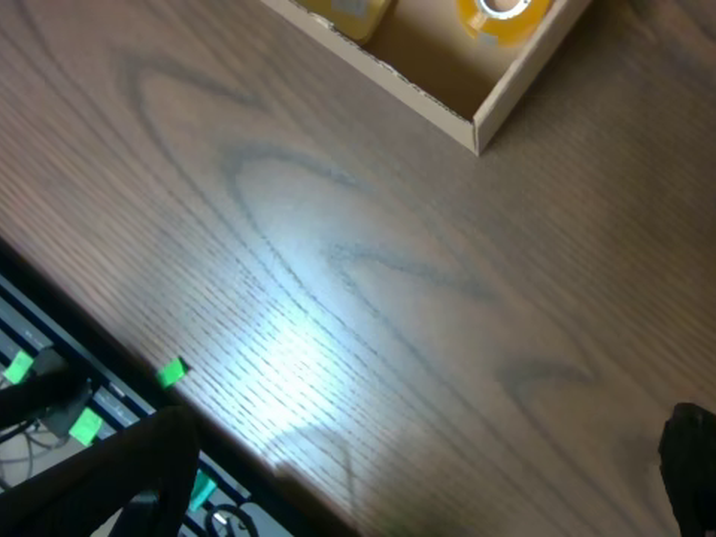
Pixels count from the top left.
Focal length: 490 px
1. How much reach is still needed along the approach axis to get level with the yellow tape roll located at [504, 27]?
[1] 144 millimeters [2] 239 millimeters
2
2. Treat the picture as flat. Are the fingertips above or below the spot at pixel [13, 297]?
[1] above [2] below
2
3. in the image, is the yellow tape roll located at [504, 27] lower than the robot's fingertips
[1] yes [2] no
2
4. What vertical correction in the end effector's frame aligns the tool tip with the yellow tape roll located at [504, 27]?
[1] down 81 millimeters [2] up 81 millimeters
2
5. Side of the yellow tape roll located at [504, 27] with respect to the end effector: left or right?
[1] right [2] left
1
